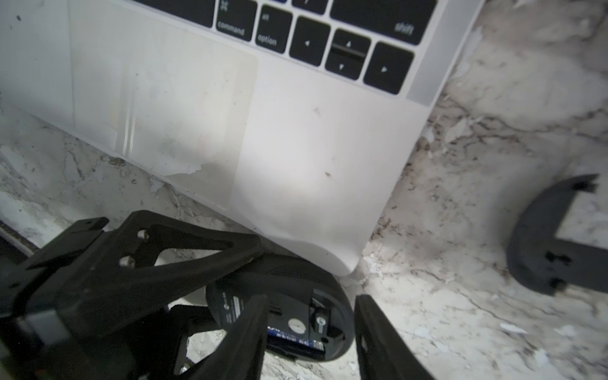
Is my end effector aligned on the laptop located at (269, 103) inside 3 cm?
No.

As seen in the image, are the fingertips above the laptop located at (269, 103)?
No.

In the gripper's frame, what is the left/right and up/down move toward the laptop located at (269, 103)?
The in-plane displacement from the gripper axis to the laptop located at (269, 103) amounts to 2.5 cm to the left and 7.5 cm up.

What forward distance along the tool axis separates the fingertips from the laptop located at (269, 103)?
Along the gripper's pointing direction, the laptop located at (269, 103) lies ahead of the fingertips by 5.7 cm.

